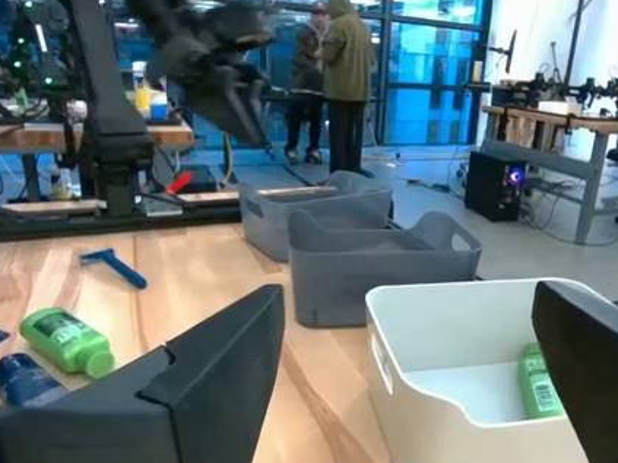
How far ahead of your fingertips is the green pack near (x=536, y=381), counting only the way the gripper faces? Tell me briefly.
To be level with the green pack near (x=536, y=381), the gripper must still advance 7.8 in.
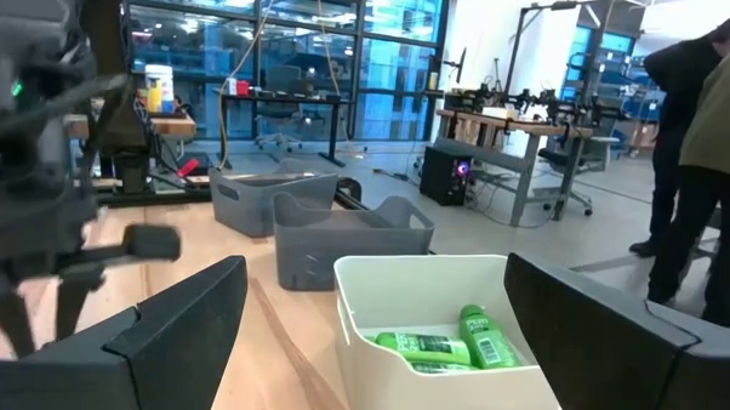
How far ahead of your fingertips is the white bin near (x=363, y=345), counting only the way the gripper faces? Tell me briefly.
To be level with the white bin near (x=363, y=345), the gripper must still advance 4.9 in.
